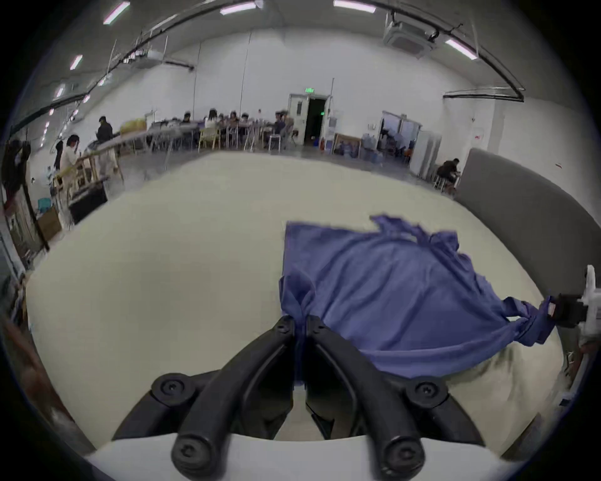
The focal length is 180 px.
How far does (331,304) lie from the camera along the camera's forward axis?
168 millimetres

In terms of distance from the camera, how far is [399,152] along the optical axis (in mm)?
6450

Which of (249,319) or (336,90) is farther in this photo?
(336,90)

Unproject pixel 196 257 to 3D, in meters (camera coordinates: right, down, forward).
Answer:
(-0.187, 0.029, 0.284)

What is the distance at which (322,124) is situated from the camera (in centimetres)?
584.5

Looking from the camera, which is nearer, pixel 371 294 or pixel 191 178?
pixel 371 294

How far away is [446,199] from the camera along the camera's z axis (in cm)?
100.5

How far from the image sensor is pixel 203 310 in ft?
0.673

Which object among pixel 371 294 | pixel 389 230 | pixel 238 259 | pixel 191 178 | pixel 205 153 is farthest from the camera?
pixel 205 153

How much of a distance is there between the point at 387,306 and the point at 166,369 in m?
0.260

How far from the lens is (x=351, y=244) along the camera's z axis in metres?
0.342

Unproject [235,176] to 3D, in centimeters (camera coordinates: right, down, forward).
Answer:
(-27.4, -27.2, 68.2)

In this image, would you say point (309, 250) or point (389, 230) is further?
point (389, 230)

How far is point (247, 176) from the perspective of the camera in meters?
0.696

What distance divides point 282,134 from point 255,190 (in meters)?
5.086

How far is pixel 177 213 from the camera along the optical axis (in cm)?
40.2

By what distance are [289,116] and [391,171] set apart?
12.475ft

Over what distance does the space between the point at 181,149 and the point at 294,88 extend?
4.693 metres

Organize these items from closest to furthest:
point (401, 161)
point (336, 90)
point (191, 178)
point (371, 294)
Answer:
point (371, 294)
point (191, 178)
point (336, 90)
point (401, 161)

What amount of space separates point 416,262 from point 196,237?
45.6 centimetres

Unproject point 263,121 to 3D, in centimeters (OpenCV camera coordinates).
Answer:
(-114.2, -363.3, 455.9)

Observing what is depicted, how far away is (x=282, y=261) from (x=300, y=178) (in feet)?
1.779

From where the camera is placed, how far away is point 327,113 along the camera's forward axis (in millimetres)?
5557
